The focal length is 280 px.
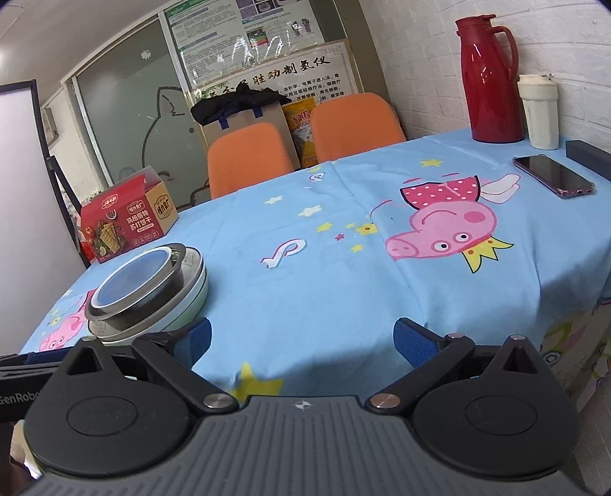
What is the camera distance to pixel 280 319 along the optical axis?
0.240 meters

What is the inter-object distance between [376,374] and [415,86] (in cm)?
119.2

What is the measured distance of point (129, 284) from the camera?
0.285 meters

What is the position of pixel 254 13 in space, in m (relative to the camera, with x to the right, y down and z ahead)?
(-0.265, -1.254, 1.114)

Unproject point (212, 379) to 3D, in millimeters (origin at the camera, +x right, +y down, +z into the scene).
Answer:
(-72, 101, 198)

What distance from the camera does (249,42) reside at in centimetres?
120.2

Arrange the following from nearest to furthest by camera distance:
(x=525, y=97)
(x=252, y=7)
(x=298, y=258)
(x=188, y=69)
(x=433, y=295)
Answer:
(x=433, y=295) < (x=298, y=258) < (x=525, y=97) < (x=252, y=7) < (x=188, y=69)

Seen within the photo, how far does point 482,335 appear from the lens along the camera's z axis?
16.0 centimetres

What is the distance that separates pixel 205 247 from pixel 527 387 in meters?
0.453

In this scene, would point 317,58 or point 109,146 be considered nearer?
point 317,58

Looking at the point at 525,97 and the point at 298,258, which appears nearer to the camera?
the point at 298,258

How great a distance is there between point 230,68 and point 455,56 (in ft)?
3.760

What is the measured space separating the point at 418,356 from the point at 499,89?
600mm

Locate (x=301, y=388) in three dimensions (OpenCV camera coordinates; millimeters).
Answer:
(-2, 91, 172)

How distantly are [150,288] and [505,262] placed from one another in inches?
12.55

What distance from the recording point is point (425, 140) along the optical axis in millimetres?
619

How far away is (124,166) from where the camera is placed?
1.536 meters

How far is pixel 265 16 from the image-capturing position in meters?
1.127

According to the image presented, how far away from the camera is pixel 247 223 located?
1.575ft

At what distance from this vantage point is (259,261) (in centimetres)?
34.6

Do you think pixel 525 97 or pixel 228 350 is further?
pixel 525 97

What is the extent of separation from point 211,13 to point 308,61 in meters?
0.630

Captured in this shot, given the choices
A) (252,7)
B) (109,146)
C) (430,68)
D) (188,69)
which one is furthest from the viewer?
(109,146)
